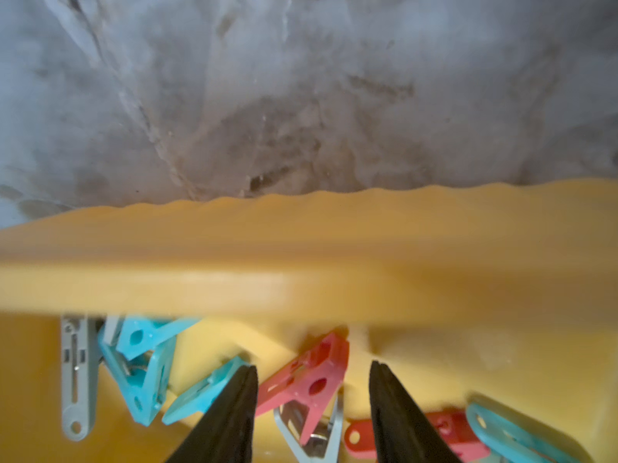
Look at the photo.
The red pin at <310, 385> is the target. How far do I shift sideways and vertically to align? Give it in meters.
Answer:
left 0.002; down 0.003
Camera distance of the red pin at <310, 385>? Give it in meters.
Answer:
0.096
